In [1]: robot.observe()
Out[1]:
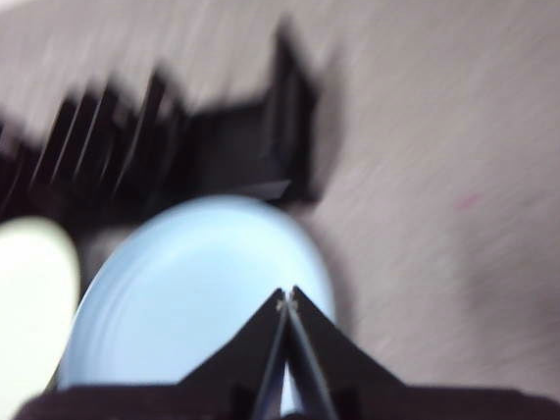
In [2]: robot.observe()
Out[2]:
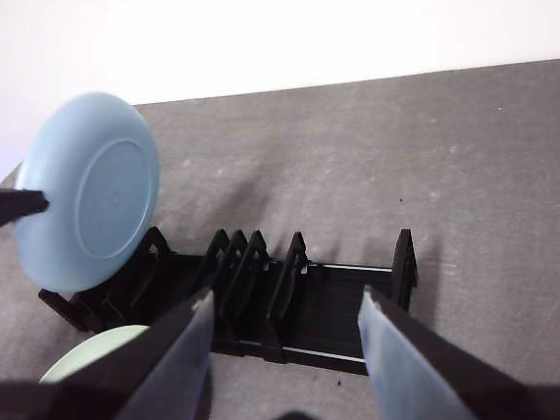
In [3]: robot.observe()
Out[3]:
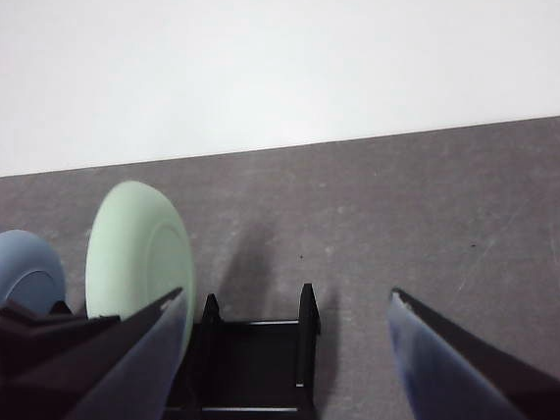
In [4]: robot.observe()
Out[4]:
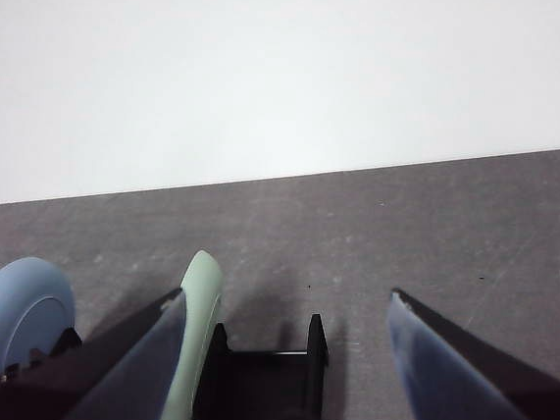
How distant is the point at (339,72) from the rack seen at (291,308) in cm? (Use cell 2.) around 47.6 centimeters
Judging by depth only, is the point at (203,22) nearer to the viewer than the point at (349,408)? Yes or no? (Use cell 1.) no
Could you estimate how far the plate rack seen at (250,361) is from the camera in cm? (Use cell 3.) around 50.2 centimeters
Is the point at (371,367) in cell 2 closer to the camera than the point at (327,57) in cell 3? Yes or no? yes
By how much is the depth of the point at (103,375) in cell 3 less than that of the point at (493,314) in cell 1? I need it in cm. 16.8 centimeters
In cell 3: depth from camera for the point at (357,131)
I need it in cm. around 82.3 centimeters
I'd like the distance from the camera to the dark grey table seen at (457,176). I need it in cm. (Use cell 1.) around 29.7 centimeters
